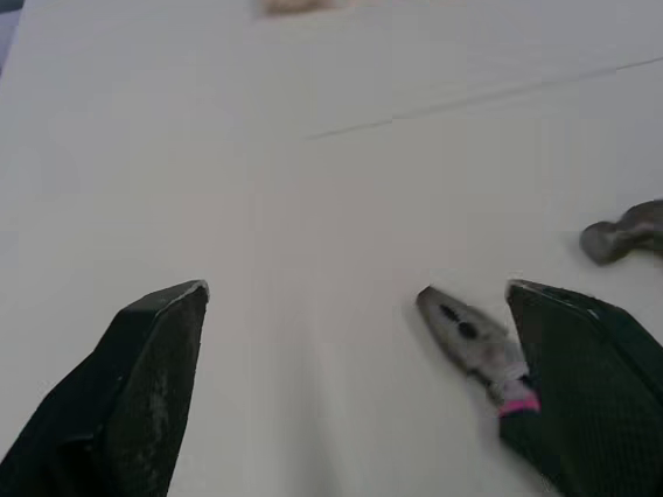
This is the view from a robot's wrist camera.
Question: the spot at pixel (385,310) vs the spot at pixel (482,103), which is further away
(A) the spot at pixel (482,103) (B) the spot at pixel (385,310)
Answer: A

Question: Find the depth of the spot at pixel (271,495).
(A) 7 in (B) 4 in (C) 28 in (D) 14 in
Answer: A

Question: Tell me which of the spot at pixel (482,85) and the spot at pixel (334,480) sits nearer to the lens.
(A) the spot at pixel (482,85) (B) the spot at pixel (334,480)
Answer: B

